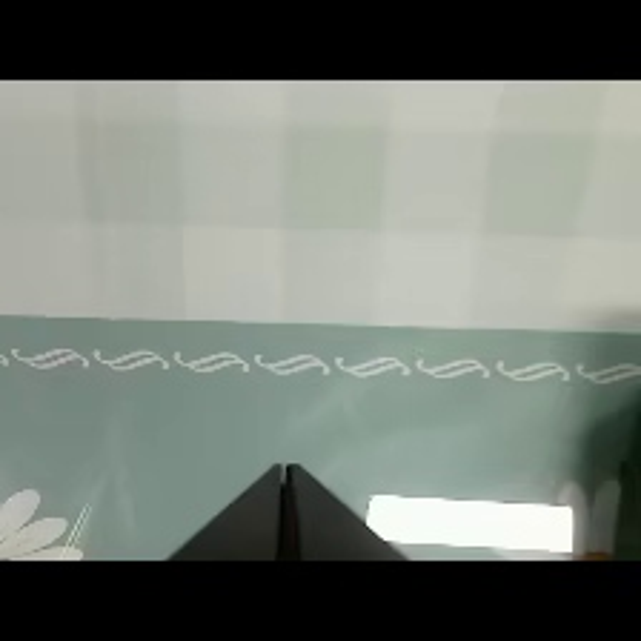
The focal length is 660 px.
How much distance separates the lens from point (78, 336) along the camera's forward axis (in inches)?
11.73

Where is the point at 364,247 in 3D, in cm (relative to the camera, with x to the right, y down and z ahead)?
(3.7, -4.7, 28.4)

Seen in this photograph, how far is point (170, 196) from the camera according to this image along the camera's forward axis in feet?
0.901

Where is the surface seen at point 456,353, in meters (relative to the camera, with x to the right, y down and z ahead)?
(0.082, -0.001, 0.303)

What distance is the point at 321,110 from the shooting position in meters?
0.262

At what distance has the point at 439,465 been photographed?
32.5cm

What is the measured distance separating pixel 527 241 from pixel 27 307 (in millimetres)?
221

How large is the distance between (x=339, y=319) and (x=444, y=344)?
0.166 feet

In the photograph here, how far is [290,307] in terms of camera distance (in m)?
0.294

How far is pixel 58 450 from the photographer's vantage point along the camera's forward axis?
32.0 centimetres

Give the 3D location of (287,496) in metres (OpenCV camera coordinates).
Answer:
(0.002, 0.037, 0.171)

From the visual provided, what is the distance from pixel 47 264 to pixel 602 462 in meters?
0.277

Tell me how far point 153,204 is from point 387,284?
10.7 cm

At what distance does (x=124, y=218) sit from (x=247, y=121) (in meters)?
0.065

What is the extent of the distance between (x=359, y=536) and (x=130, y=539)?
0.227 metres

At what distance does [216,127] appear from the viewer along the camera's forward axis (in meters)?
0.264

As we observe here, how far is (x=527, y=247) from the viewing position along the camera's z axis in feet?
0.931

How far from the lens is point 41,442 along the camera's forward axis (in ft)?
1.043
